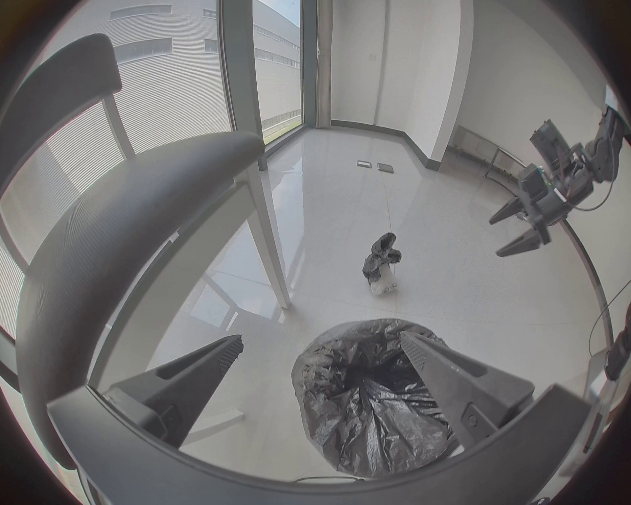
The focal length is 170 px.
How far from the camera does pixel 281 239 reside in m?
0.664

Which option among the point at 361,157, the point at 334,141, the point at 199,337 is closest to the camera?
the point at 199,337

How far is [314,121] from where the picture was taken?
1.892 meters

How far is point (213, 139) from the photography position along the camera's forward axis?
14.5 cm

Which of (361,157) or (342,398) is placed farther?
(361,157)

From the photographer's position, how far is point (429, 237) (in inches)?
27.39

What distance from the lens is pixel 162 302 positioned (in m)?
0.101

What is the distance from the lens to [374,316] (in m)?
0.479

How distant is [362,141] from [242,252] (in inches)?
70.36

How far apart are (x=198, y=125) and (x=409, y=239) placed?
1.152 m

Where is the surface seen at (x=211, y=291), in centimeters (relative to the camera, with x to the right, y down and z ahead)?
(-34.6, 12.7, 50.8)

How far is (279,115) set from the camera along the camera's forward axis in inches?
52.41

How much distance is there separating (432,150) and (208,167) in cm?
171.9

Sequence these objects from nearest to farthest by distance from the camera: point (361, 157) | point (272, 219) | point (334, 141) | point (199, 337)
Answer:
1. point (199, 337)
2. point (272, 219)
3. point (361, 157)
4. point (334, 141)

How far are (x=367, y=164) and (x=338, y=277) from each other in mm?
1039

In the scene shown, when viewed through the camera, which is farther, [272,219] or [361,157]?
[361,157]

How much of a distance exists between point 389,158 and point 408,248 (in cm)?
108.6

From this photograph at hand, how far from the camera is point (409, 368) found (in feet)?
0.755

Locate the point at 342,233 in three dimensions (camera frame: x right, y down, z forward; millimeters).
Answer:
(111, -83, 692)

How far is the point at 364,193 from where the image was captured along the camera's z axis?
0.901m

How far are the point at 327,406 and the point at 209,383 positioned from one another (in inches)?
6.98

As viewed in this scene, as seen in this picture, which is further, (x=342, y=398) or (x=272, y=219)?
(x=272, y=219)

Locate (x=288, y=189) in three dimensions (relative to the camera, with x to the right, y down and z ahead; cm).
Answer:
(-14.7, -35.3, 90.2)
